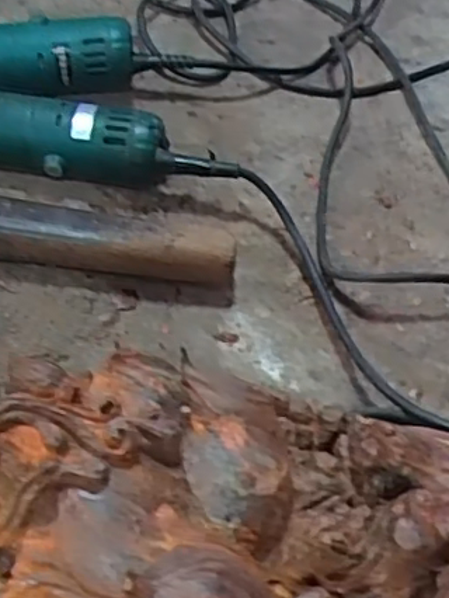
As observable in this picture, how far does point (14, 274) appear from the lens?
506mm

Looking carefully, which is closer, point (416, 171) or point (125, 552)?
point (125, 552)

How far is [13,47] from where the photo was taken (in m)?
0.579

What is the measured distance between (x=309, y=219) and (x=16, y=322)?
22.5cm

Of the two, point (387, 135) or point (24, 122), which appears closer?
point (24, 122)

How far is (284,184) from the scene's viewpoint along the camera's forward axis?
23.70 inches

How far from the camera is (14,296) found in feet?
1.629

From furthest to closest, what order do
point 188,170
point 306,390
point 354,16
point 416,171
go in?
point 354,16
point 416,171
point 188,170
point 306,390

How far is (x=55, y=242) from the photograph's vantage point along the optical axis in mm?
489

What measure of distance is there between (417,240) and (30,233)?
0.905ft

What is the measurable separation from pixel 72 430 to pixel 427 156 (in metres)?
0.477

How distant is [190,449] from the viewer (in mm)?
240

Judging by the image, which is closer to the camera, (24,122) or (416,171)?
(24,122)

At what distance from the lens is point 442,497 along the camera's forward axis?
0.261 meters

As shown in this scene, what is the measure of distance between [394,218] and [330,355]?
0.449 feet

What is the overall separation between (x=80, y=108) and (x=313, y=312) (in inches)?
8.33

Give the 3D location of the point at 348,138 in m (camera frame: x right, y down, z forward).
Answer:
(0.099, -0.129, 0.635)

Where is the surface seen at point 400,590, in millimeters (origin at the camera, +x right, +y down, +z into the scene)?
(55, 92, 256)

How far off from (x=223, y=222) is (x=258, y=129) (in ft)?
0.349

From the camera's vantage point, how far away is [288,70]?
0.675 metres

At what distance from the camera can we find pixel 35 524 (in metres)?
0.221

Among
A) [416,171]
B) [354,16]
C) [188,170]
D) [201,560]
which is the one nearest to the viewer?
[201,560]

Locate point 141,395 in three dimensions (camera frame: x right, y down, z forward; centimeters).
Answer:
(-2.8, 3.2, 26.0)
